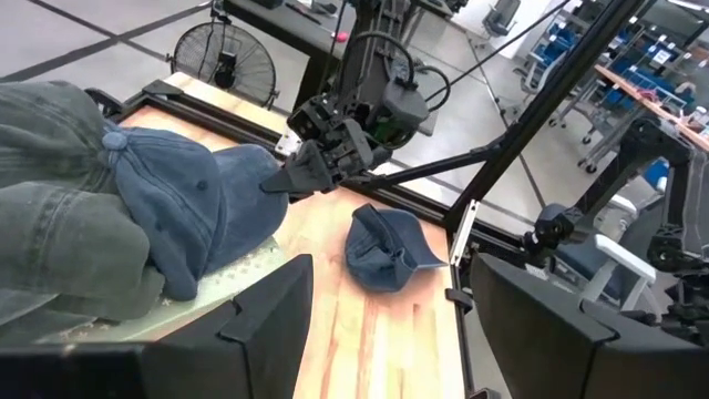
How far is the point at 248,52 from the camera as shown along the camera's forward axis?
2.027 m

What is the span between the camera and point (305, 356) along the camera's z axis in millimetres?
506

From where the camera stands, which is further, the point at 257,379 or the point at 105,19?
the point at 105,19

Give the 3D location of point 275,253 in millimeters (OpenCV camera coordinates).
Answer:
(-96, 58, 419)

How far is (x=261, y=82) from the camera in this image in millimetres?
2163

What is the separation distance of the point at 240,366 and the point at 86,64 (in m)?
2.811

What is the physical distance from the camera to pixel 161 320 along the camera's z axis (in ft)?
1.035

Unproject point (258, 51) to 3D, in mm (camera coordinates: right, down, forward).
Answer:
(-563, -865, 2038)

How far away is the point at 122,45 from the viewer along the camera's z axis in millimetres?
2479

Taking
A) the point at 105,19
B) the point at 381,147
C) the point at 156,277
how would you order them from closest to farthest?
1. the point at 156,277
2. the point at 381,147
3. the point at 105,19

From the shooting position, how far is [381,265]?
25.82 inches

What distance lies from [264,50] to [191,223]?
202.4cm

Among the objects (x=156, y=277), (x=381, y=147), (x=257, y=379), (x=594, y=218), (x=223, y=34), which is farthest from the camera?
(x=223, y=34)

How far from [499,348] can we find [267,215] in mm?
349

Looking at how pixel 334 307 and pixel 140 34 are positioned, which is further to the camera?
pixel 140 34

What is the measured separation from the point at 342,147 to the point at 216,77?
1978 millimetres

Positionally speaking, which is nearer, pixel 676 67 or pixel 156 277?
pixel 156 277

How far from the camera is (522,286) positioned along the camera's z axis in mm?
81

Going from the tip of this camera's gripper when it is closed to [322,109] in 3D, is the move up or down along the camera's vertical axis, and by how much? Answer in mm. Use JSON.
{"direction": "up", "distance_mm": 135}

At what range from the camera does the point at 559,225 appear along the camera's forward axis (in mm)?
846

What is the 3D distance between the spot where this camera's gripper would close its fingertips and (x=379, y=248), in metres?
0.583

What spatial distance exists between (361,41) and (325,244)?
35.9cm

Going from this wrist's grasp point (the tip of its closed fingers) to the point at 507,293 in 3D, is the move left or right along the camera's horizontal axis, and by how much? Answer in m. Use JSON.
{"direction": "right", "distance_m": 0.026}

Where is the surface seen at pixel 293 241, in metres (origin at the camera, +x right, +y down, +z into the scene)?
(-0.117, 0.069, 0.655)

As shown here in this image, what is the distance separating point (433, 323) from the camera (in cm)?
64.7

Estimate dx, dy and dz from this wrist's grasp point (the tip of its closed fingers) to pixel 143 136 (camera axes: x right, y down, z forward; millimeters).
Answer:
(-182, -72, 178)

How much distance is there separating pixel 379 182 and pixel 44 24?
107.99 inches
